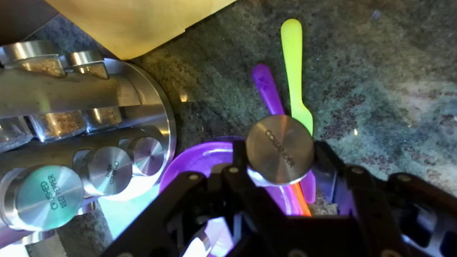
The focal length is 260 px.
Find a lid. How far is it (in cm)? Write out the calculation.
Location: (45, 193)
Endpoints: (39, 167), (46, 230)
Apparent size = √((46 − 39)² + (230 − 167)²) = 63 px
Physical size ≈ 4.2 cm
Depth = focal length × physical size ÷ apparent size = 260 × 4.2 ÷ 63 = 17.3 cm
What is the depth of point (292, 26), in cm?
28.6
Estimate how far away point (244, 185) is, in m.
0.110
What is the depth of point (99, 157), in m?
0.223
